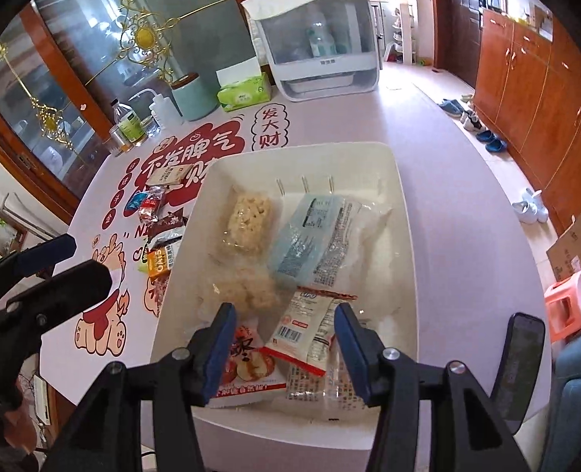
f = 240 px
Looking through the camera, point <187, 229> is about 25.8 cm away.
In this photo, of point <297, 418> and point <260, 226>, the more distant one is point <260, 226>.
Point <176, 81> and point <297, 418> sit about 78.8 cm from each other.
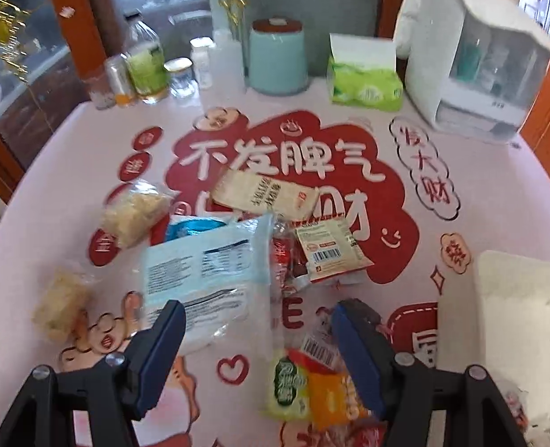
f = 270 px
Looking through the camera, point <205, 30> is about 43.5 cm away.
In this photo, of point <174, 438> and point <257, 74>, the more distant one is point <257, 74>.
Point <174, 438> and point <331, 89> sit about 53.6 cm from each other.
